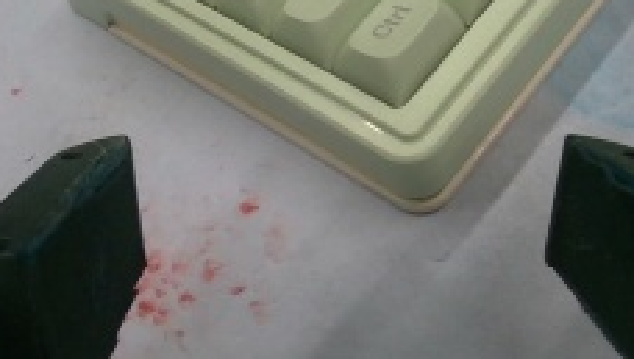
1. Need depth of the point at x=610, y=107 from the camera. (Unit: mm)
I'd say 130mm.
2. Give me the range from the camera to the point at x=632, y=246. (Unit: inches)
Close to 3.4in.
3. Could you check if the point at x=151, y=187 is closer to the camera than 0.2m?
yes
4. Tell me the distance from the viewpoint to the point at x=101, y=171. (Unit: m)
I'd say 0.095m.
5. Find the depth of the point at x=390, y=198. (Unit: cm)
About 13.2cm from the camera.
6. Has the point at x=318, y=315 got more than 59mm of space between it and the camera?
yes
